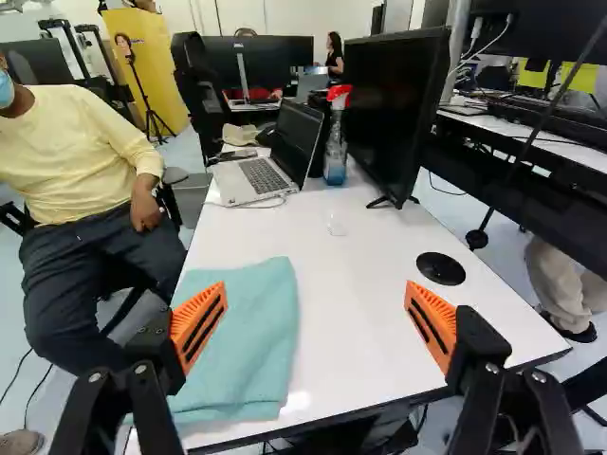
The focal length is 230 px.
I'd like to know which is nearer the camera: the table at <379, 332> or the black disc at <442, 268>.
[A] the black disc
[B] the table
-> B
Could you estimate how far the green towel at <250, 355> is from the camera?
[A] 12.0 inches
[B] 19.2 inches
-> A
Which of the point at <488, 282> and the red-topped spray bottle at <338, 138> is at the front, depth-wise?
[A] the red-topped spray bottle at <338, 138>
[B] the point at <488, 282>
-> B
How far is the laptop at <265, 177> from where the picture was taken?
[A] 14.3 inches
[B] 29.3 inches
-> B
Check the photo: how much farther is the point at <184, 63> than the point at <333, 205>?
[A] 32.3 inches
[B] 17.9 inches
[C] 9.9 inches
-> B
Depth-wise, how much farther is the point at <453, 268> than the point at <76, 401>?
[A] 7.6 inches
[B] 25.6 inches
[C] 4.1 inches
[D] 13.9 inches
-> D
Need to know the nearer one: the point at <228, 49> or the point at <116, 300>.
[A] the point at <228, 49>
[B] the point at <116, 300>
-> B
